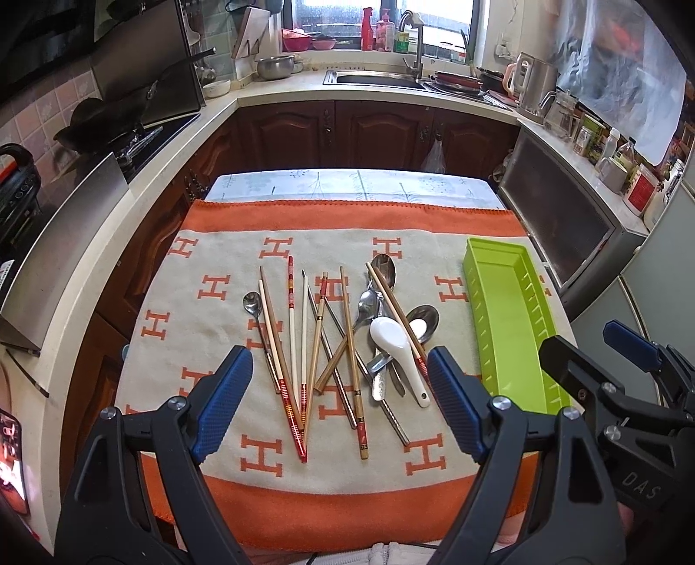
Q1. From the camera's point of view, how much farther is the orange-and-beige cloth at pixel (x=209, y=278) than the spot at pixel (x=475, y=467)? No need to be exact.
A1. 16 centimetres

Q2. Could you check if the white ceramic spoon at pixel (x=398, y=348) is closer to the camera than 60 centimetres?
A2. Yes

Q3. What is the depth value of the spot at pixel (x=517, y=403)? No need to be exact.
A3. 25 centimetres

